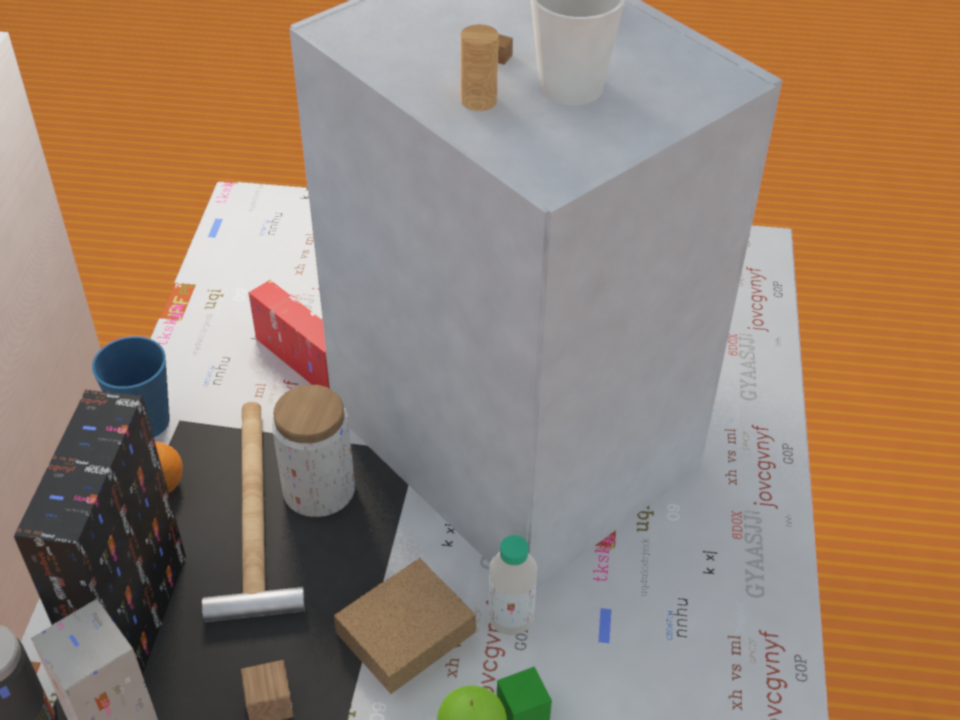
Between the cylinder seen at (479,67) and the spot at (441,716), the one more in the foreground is the cylinder seen at (479,67).
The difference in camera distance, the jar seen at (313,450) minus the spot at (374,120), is 0.23 m.
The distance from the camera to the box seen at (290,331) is 1.63 m.
